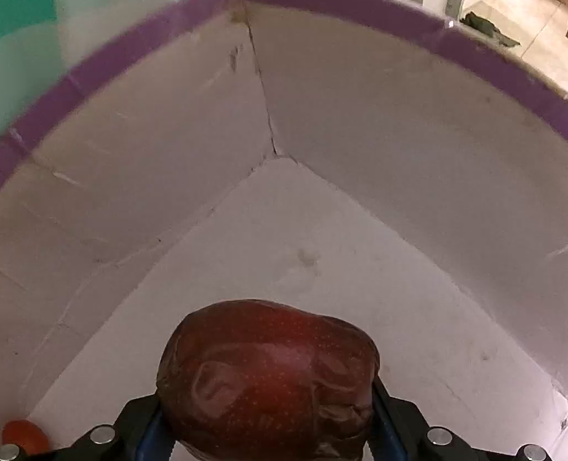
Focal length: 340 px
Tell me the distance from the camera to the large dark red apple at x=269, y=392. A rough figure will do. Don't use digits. Seven centimetres.
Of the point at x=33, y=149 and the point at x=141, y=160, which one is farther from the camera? The point at x=141, y=160.
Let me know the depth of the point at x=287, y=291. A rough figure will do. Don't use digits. Seventeen centimetres.
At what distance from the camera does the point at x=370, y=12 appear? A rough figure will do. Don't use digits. Nine centimetres.
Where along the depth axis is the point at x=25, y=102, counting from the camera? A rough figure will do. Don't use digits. Nine centimetres.
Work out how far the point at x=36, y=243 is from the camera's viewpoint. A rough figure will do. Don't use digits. Twelve centimetres.
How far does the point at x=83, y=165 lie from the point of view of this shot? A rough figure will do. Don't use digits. Twelve centimetres.
